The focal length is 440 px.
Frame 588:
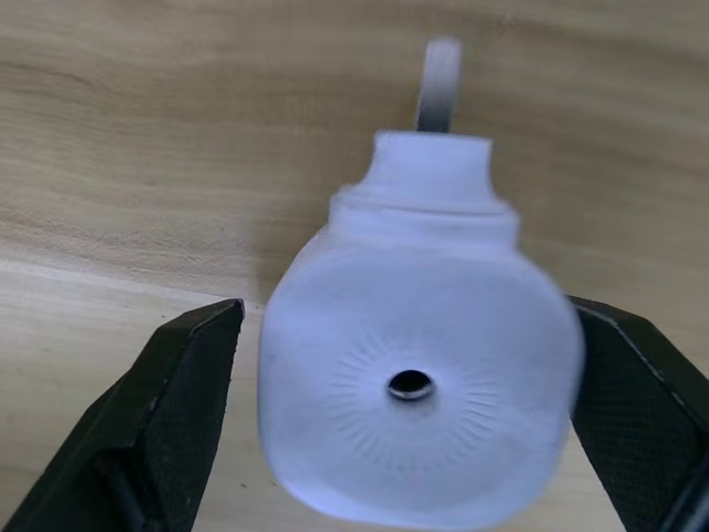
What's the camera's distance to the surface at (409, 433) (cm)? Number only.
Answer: 8.1
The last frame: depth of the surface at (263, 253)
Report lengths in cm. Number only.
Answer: 11.1
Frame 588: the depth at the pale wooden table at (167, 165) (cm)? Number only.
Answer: 10.5
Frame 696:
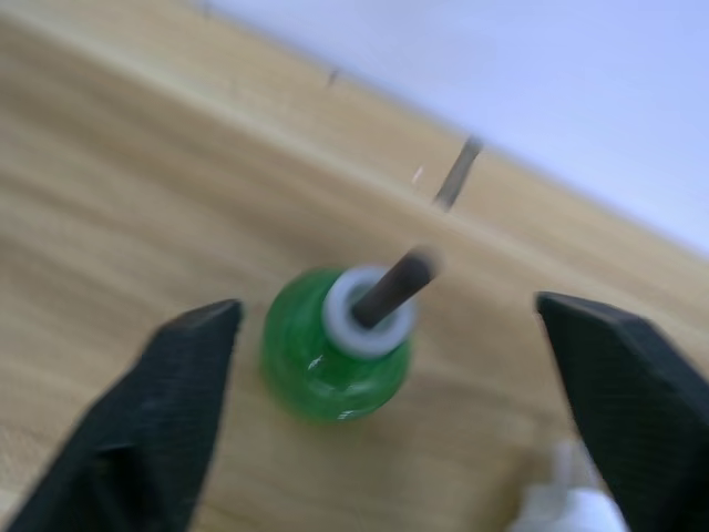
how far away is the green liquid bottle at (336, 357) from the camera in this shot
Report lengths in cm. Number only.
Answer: 10.1
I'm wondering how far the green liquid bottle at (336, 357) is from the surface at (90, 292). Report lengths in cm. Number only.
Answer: 8.2
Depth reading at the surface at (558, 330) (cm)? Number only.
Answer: 9.3
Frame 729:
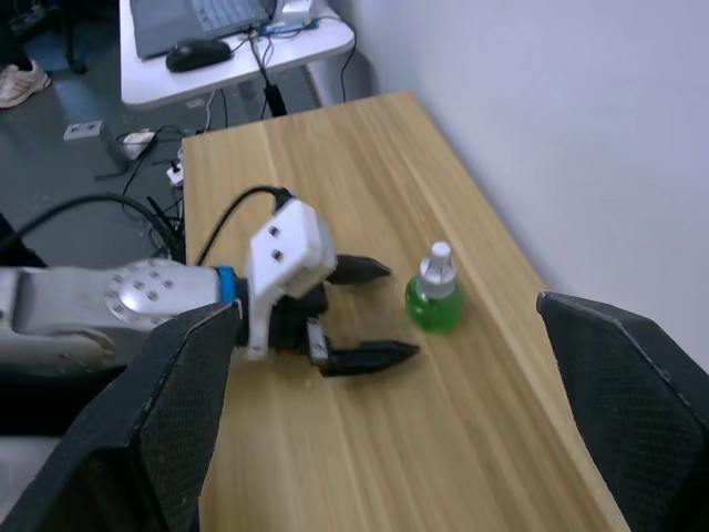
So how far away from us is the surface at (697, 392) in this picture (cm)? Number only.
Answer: 6.2
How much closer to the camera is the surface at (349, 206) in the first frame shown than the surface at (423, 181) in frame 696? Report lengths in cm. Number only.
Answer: 11.6
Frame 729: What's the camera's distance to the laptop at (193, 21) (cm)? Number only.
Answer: 80.1
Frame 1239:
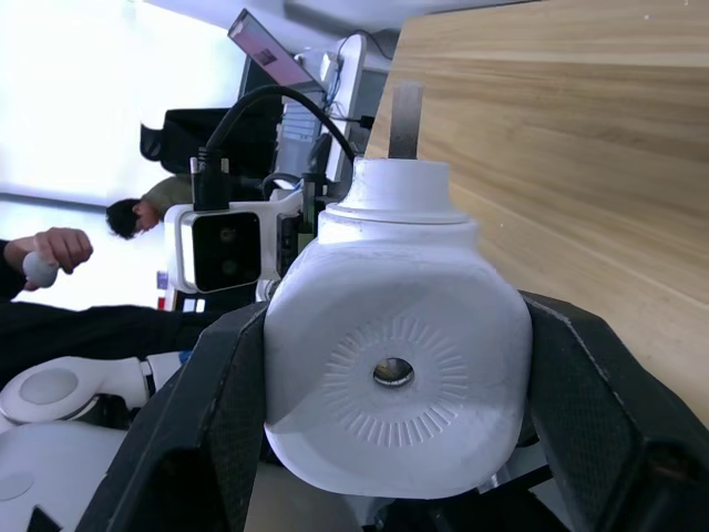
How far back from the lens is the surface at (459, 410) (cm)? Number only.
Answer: 9.2
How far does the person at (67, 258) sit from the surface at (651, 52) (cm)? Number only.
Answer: 98.6
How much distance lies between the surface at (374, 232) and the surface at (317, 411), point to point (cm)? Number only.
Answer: 4.0
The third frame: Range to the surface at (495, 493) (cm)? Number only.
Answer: 27.2
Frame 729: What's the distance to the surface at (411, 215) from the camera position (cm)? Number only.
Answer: 42.5
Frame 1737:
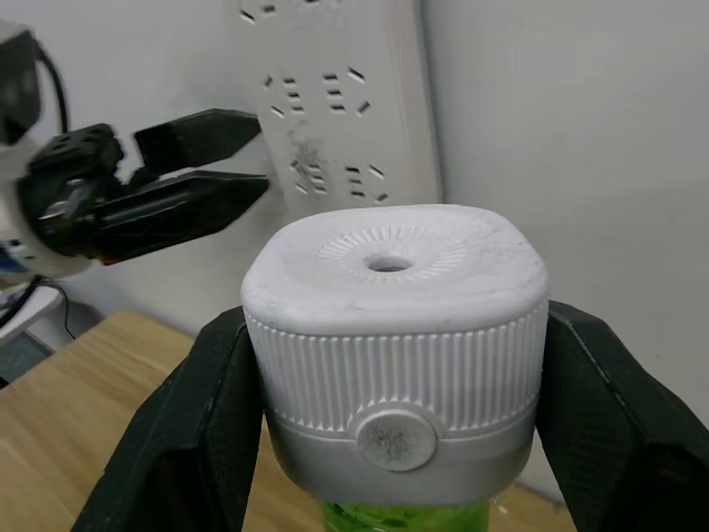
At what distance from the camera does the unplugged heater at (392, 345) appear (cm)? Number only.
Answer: 6.5
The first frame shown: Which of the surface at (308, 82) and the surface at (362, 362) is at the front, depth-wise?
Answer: surface at (362, 362)
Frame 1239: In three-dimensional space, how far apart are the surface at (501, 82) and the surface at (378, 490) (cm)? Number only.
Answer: 46.5
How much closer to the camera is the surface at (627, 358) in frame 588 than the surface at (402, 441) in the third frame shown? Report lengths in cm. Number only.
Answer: 22.4
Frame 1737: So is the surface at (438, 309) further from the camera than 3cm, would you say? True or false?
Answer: true
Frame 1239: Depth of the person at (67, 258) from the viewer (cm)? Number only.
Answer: 86.7
